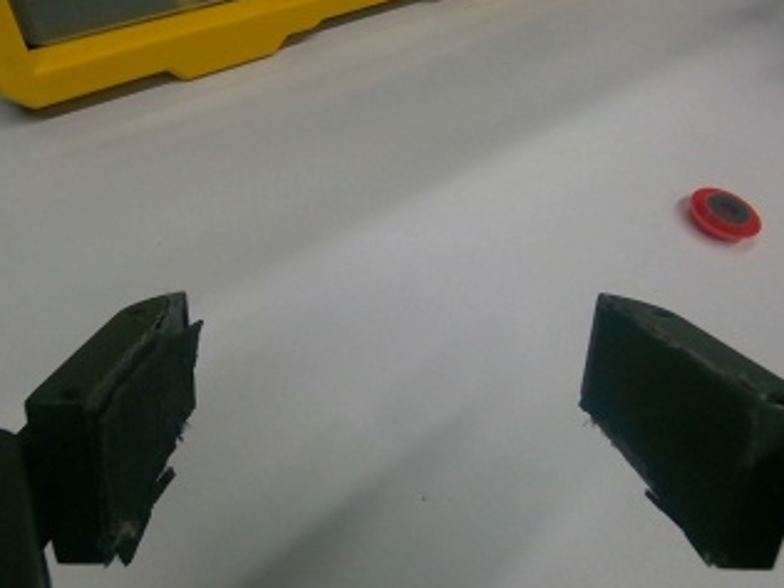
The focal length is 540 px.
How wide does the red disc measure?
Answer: Roughly 27 millimeters.
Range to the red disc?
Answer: Roughly 221 millimeters.
